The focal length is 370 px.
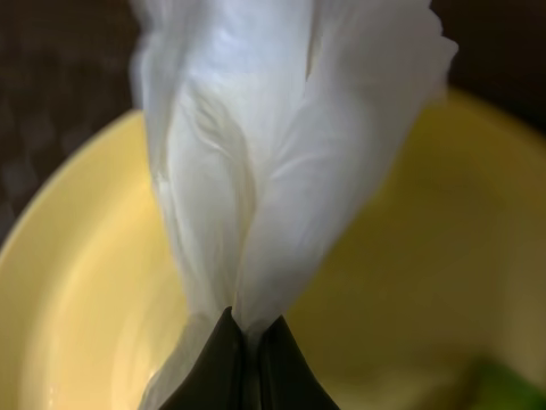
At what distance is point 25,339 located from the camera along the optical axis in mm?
107

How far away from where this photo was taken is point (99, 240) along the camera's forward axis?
113mm

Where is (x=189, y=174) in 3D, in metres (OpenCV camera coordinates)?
(-0.028, -0.010, 0.120)

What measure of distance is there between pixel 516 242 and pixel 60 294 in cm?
14.1

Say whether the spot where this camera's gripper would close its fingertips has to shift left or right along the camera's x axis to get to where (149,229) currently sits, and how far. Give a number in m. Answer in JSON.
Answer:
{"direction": "left", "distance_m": 0.033}

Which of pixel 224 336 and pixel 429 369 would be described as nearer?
pixel 224 336

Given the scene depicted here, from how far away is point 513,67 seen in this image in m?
0.129

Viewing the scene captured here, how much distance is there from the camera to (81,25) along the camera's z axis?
0.438 feet

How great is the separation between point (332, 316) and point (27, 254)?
0.096 m

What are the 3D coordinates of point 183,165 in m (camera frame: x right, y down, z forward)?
(-0.030, -0.013, 0.120)

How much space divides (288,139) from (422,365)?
8.2 centimetres

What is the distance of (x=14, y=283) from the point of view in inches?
4.10

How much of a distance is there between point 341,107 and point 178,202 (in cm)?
6.1

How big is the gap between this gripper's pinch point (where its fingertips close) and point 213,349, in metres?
0.026

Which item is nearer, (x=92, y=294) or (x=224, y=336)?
(x=224, y=336)

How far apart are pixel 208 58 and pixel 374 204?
2.98 inches

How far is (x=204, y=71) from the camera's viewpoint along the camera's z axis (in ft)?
0.414

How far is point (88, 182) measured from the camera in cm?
10.6

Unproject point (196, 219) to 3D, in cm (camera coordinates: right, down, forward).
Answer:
(-2.5, 0.5, 11.8)

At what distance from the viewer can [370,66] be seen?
12.3cm

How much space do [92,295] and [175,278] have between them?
2.7 cm

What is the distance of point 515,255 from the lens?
117mm

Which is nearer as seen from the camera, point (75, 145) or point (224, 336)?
point (224, 336)

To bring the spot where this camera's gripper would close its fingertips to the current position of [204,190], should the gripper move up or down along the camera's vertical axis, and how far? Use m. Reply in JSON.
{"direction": "up", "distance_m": 0.039}

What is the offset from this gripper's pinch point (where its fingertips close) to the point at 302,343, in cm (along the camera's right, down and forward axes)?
(1.6, 1.1, 2.7)
